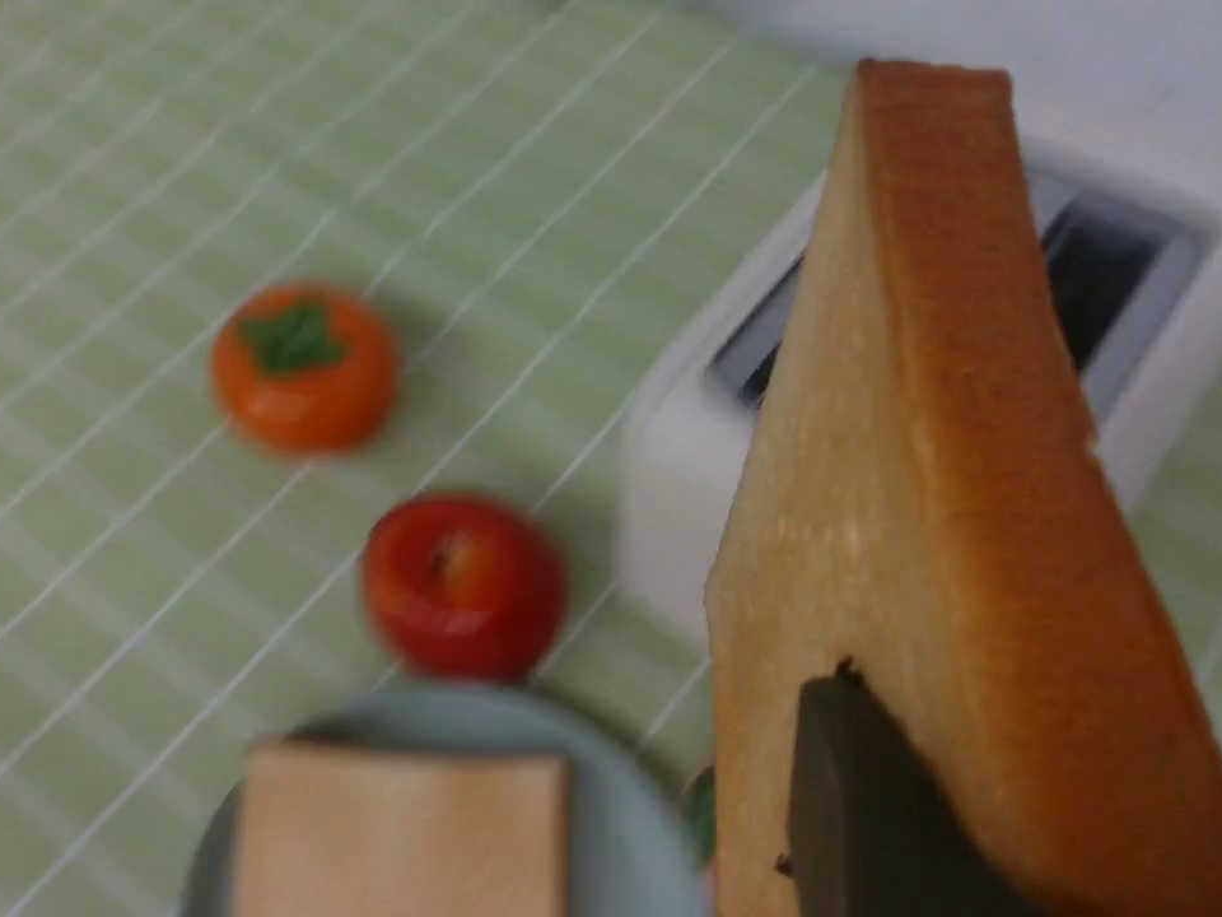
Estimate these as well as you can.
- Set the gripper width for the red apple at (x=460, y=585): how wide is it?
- 2.9 inches
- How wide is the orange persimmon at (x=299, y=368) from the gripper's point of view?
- 3.1 inches
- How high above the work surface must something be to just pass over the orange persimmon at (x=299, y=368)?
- 2.4 inches
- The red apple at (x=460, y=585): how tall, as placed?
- 3.0 inches
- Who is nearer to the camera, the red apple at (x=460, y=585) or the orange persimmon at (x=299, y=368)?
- the red apple
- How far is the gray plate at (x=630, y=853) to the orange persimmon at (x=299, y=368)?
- 9.0 inches
